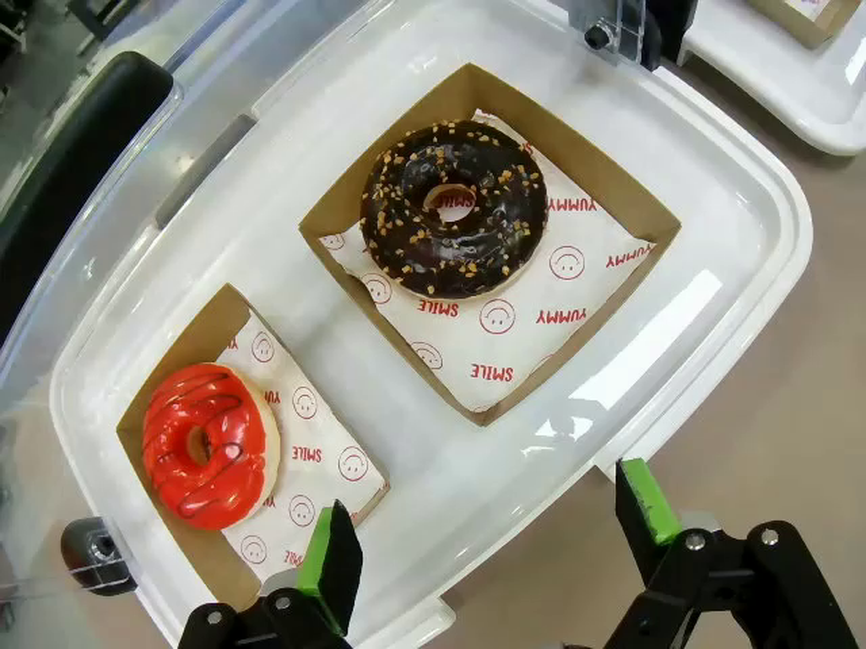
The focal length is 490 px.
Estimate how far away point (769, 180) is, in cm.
20.1
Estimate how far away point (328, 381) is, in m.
0.259
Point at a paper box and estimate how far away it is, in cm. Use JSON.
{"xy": [223, 317], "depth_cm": 26.7}
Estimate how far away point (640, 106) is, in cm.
22.7
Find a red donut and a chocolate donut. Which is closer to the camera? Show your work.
Red donut: at (203, 411), depth ≈ 24.3 cm
Chocolate donut: at (462, 257), depth ≈ 22.0 cm
Comparison: 22.0 < 24.3
Closer: chocolate donut
